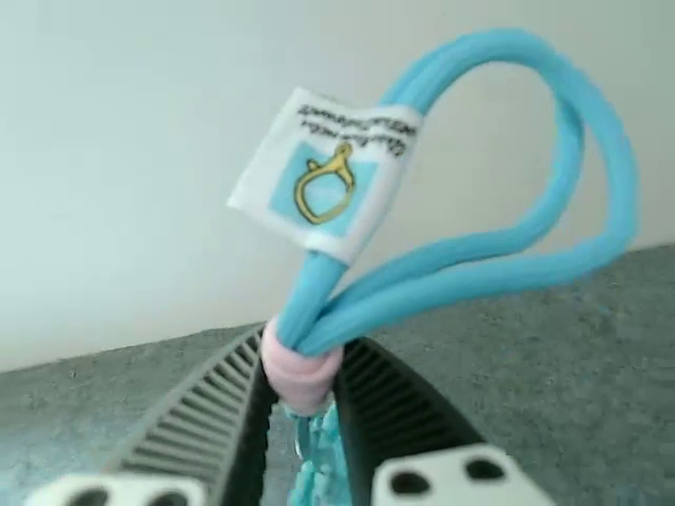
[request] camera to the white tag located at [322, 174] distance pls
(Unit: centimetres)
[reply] around 8.9 centimetres
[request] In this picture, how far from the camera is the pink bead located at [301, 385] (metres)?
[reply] around 0.105 metres
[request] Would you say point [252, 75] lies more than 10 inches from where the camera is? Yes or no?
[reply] yes
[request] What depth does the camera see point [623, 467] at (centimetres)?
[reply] around 38.5 centimetres
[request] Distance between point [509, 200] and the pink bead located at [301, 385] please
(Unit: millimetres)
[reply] around 458 millimetres
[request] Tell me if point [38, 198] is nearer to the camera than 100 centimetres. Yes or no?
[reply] yes
